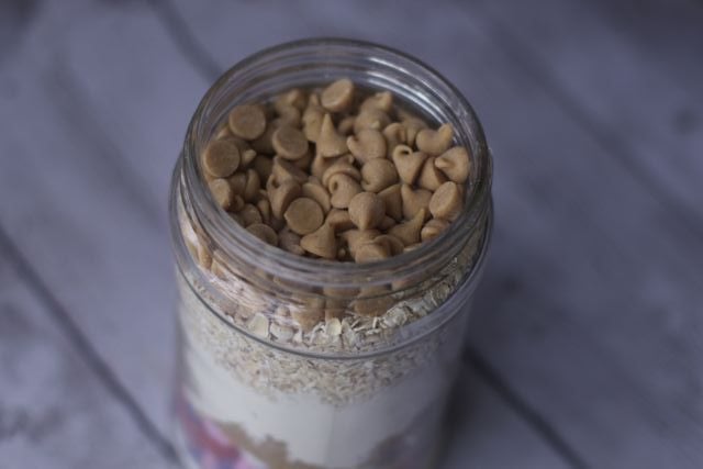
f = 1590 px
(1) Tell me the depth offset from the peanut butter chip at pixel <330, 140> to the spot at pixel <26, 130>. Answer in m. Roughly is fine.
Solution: 0.11 m
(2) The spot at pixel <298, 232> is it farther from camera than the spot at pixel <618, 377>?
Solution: No
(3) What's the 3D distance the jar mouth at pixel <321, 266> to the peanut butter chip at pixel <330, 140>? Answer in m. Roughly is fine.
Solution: 0.05 m
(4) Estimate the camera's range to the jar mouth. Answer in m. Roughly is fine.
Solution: 0.37 m
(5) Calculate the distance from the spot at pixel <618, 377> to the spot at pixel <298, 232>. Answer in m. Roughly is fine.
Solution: 0.14 m
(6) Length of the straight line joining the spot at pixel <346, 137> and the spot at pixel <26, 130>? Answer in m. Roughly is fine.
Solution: 0.15 m
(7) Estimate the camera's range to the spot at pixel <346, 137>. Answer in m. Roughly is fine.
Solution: 0.41 m
